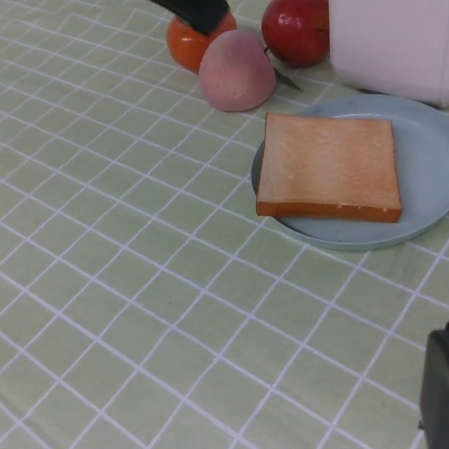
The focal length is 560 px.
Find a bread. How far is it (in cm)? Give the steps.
Location: (330, 175)
Endpoints: (262, 164), (396, 171)
Span in pixels = √((396 − 262)² + (171 − 164)²) = 134 px
Actual span ≈ 11.3 cm
Distance from the camera = focal length × actual span / span in pixels = 560 × 11.3 / 134 = 47.2 cm
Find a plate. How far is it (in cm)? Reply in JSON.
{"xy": [432, 148], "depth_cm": 50.5}
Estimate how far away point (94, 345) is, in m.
0.45
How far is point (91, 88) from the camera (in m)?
0.71
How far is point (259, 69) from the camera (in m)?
0.57
